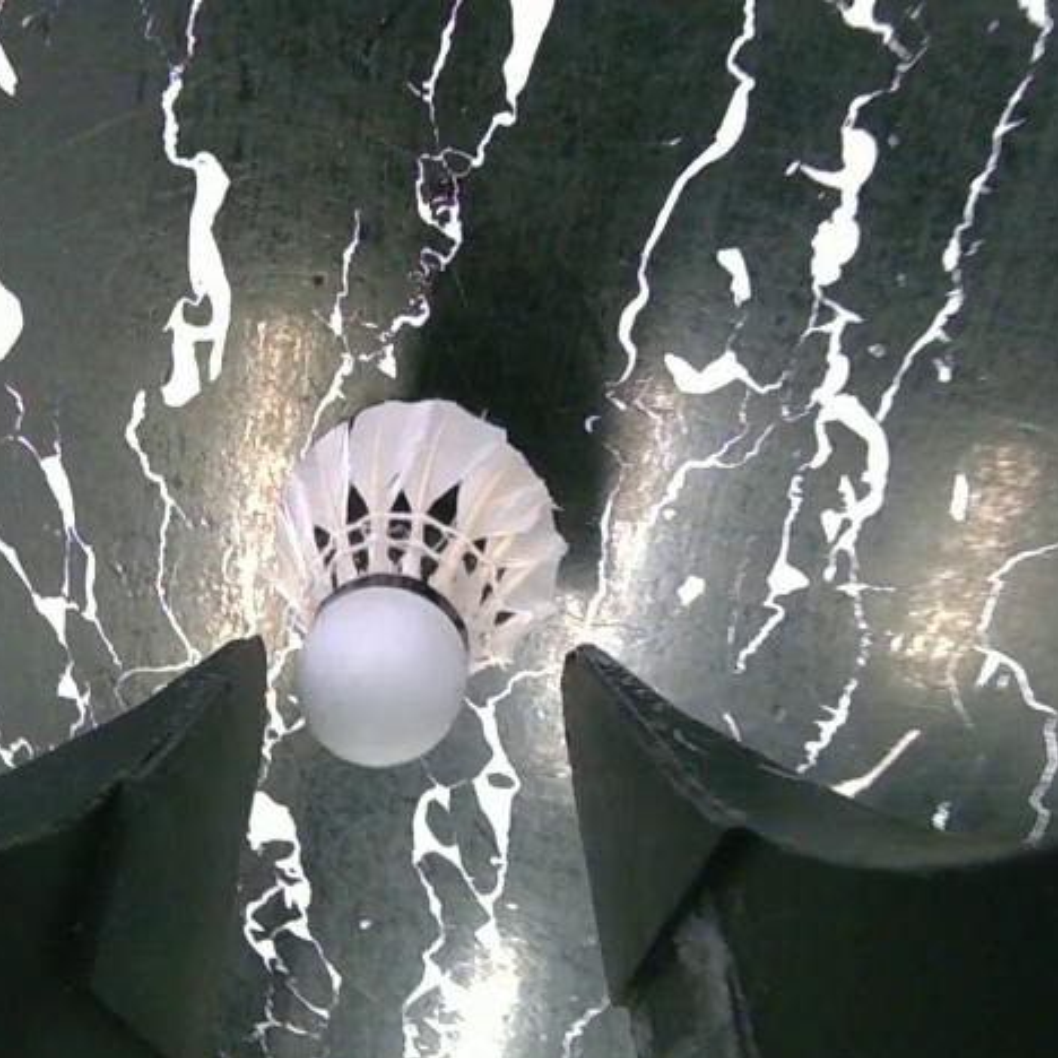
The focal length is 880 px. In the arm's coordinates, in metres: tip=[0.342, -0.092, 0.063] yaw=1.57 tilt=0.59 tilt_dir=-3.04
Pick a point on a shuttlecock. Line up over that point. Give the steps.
Shuttlecock: pixel (423, 552)
Where the gripper would land: (412, 665)
Error right in the image ≈ 0.001 m
Error up in the image ≈ 0.017 m
Image right, in the arm's axes = (cos(yaw), sin(yaw)) = (cos(1.57), sin(1.57)) = (0.001, 1.000)
Image up, in the arm's axes = (-sin(yaw), cos(yaw)) = (-1.000, 0.001)
Move = error right × image right + error up × image up = 0.001 × (0.001, 1.000) + 0.017 × (-1.000, 0.001) = (-0.017, 0.001) m
Target = tip + move = (0.342, -0.092) + (-0.017, 0.001) = (0.325, -0.091) m
Distance to move = √((-0.017)² + 0.001²) = 0.017 m
Lined up before the move (within 0.02 m)? 0.017 < 0.02, so yes
